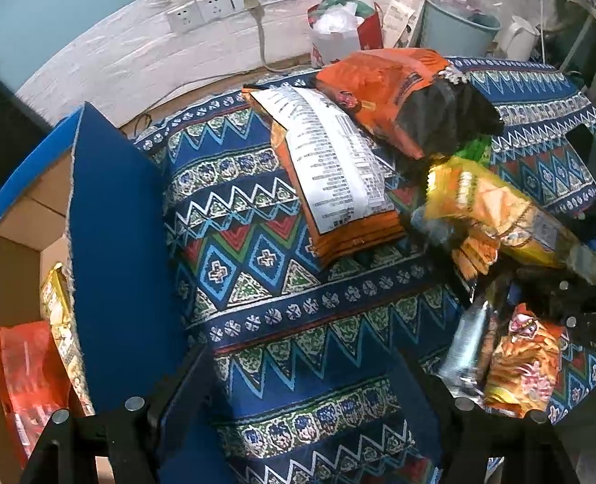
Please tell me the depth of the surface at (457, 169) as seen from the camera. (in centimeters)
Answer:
The surface at (457, 169) is at a depth of 14.7 centimeters.
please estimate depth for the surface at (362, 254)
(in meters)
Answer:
Relative to the camera, the surface at (362, 254) sits at a depth of 0.210 meters.
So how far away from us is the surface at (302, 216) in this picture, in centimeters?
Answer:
From where the picture was taken, the surface at (302, 216) is about 21.9 centimeters away.
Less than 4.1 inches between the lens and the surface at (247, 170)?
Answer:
No
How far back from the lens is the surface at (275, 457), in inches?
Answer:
Looking through the camera, the surface at (275, 457) is about 5.8 inches away.
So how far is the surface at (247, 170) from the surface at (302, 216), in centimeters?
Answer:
distance from the surface at (247, 170) to the surface at (302, 216) is roughly 6.3 centimeters
